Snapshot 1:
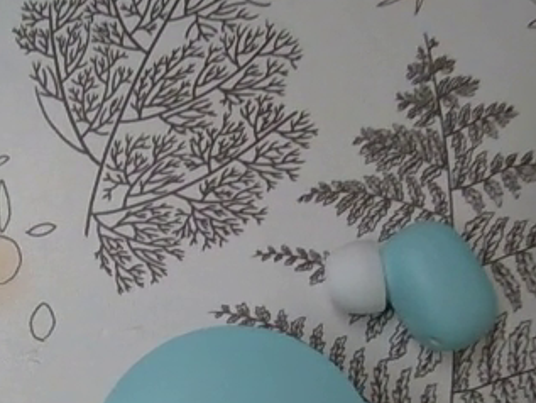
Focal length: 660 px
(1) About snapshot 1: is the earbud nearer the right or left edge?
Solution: right
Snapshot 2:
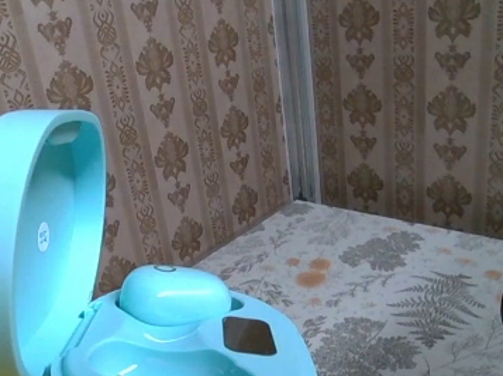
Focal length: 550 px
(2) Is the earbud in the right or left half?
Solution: left
